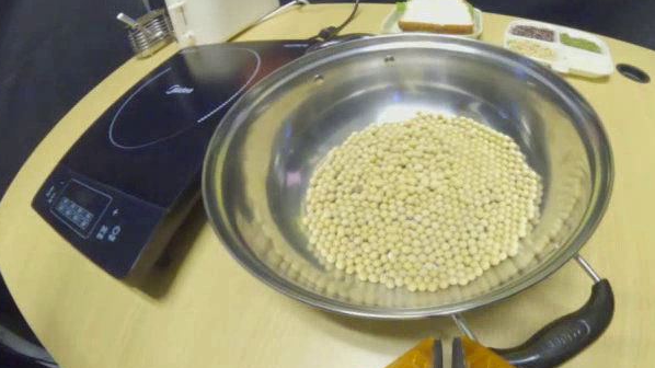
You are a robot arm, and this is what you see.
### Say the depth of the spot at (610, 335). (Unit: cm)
15.2 cm

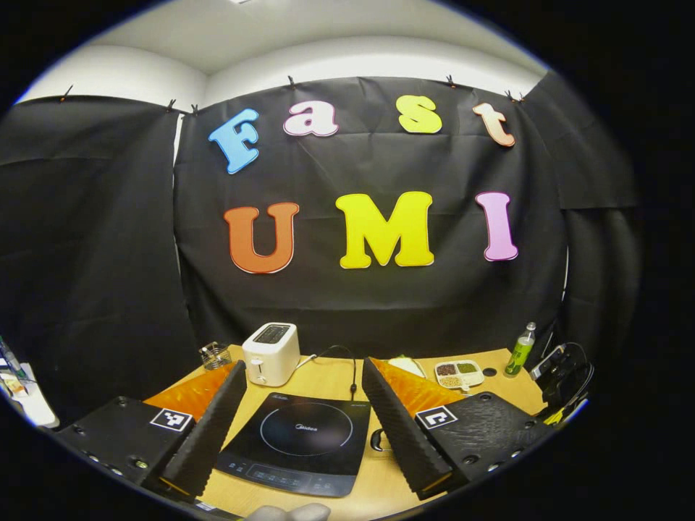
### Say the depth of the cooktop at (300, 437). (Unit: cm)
34.1 cm

